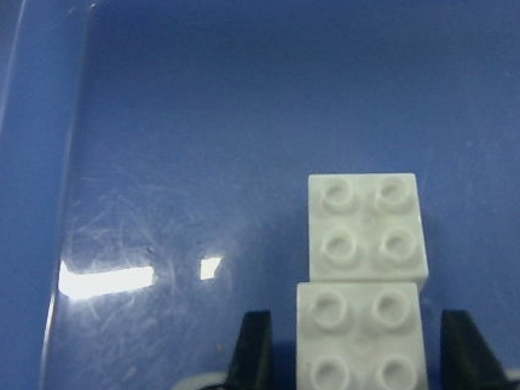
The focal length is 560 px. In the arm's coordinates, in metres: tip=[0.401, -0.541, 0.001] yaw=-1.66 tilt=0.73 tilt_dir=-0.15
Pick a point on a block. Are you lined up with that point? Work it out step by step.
Block: pixel (362, 373)
Going straight down, the gripper lands at: (355, 343)
Gap right in the picture ~ -0.001 m
Gap up in the picture ~ -0.012 m
Picture right, in the arm's axes = (cos(yaw), sin(yaw)) = (cos(-1.66), sin(-1.66)) = (-0.089, -0.996)
Picture up, in the arm's axes = (-sin(yaw), cos(yaw)) = (0.996, -0.089)
Move = gap right * picture right + gap up * picture up = -0.001 * (-0.089, -0.996) + (-0.012) * (0.996, -0.089) = (-0.012, 0.002) m
Target = tip + move = (0.401, -0.541) + (-0.012, 0.002) = (0.389, -0.539) m
Distance to move = sqrt((-0.012)**2 + 0.002**2) = 0.012 m
Lined up (within 0.02 m)? 0.012 < 0.02, so yes
